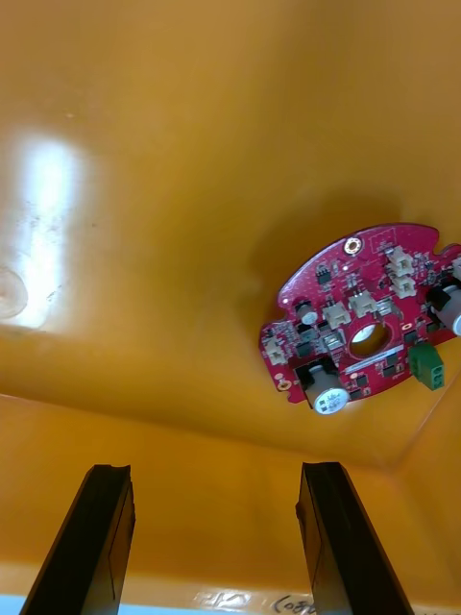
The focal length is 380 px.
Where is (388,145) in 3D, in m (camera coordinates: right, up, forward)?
(0.062, 0.056, 0.138)

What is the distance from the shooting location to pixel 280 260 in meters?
0.152

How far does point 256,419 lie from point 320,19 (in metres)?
0.163

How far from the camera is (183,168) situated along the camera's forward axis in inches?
5.26

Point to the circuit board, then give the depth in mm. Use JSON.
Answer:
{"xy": [375, 288], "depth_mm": 147}

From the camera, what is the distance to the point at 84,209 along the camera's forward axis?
0.135 metres

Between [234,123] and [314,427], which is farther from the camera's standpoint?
[314,427]

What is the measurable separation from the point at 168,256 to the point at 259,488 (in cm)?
11.1

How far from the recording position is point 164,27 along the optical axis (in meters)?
0.116

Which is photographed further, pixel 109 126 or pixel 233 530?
pixel 233 530

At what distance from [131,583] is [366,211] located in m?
0.156

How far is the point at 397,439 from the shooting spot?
201 mm

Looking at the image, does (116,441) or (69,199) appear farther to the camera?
(116,441)

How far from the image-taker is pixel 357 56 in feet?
0.410

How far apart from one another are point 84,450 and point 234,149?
132 mm

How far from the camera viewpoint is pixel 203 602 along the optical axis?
0.129m

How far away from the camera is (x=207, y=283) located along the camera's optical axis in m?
0.152

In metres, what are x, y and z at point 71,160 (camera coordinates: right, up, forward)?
(-0.051, 0.047, 0.128)
